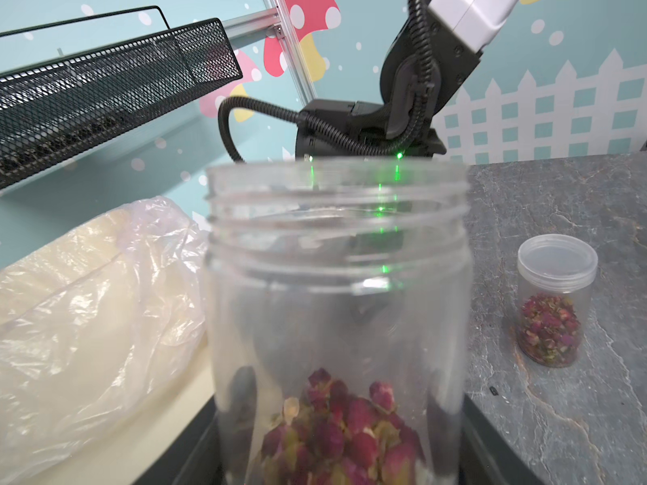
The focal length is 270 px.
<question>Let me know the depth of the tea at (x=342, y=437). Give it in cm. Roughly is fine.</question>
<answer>About 6 cm from the camera.</answer>
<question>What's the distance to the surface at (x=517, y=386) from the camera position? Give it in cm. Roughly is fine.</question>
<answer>About 26 cm from the camera.</answer>
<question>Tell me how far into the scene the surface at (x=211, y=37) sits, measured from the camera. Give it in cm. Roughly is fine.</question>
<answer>Roughly 45 cm.</answer>
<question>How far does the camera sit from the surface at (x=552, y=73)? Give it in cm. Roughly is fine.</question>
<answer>The camera is 47 cm from the surface at (x=552, y=73).</answer>
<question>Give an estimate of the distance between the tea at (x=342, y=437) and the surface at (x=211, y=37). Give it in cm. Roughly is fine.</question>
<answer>~56 cm</answer>
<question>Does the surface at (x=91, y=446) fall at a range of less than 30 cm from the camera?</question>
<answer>yes</answer>
